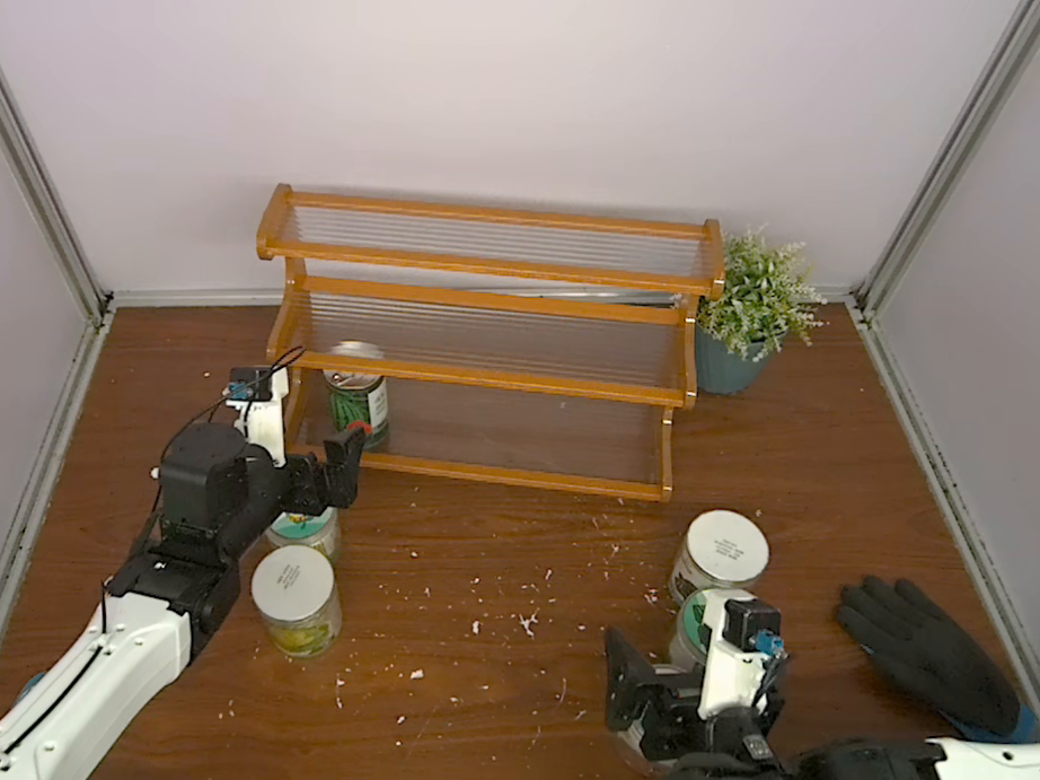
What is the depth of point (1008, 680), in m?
0.864
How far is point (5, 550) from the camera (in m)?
1.036
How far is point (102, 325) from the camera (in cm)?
124.3
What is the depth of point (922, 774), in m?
0.492
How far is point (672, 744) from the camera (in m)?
0.619
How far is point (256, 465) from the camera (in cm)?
73.5
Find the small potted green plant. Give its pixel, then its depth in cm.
(768, 304), 98.1 cm
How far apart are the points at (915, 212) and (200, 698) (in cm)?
109.3
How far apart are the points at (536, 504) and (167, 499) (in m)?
0.513
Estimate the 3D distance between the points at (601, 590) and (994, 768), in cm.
47.8
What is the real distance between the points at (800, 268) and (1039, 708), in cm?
54.6
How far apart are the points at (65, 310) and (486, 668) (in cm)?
81.3
